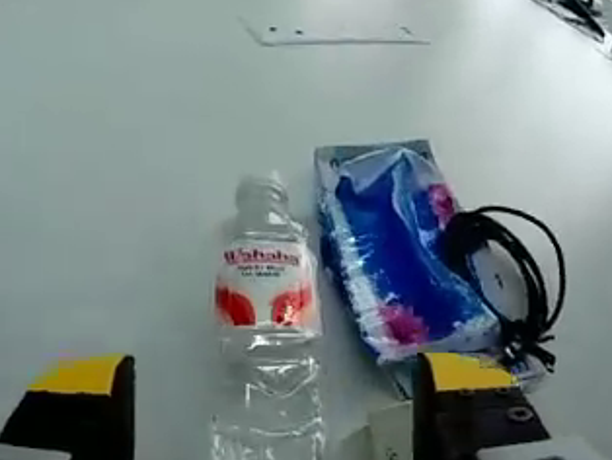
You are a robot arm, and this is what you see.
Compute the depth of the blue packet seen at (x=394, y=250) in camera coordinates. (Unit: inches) It's 9.9 in away.
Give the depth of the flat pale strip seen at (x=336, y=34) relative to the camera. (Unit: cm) Close to 50.4 cm.
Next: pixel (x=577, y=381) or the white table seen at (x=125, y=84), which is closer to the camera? That's pixel (x=577, y=381).
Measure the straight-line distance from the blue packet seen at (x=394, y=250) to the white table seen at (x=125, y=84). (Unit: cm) Straight line: 28.7 cm.
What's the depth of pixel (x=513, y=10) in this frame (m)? The depth is 0.917 m.
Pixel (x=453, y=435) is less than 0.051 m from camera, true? No
